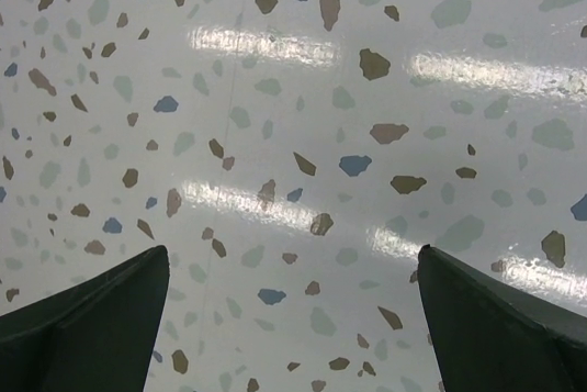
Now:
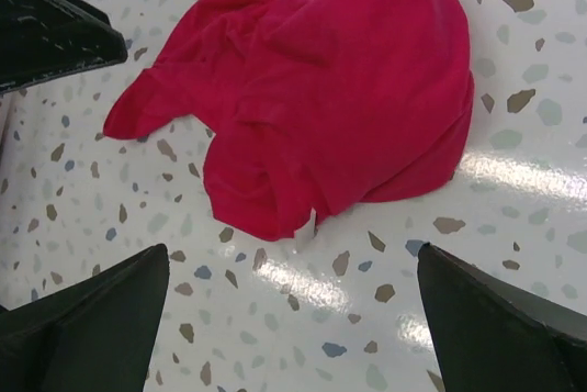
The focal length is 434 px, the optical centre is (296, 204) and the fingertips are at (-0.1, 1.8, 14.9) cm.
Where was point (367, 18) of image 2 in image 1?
out of view
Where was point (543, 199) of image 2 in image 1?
[501, 84]
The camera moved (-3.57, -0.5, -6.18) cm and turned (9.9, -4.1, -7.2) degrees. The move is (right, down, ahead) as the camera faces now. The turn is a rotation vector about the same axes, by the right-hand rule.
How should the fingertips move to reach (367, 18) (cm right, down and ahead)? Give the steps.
In image 1: out of view, so can't triangulate
Depth by eye ≈ 25.9 cm
Right of the camera = (x − centre x) × depth ÷ focal length = (367 − 296) × 25.9 ÷ 434 = 4.2 cm
Down from the camera = (y − centre y) × depth ÷ focal length = (18 − 204) × 25.9 ÷ 434 = -11.1 cm
From the fingertips = (right, down, depth) − fingertips = (4.2, -11.1, 25.9) − (-0.1, 1.8, 14.9) = (4.3, -12.9, 11.0) cm
Between the fingers? no
